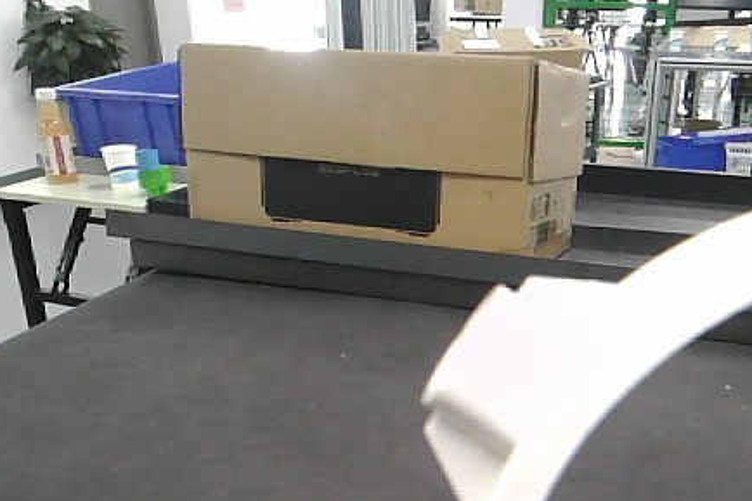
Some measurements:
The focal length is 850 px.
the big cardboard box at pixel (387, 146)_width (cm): 21.6
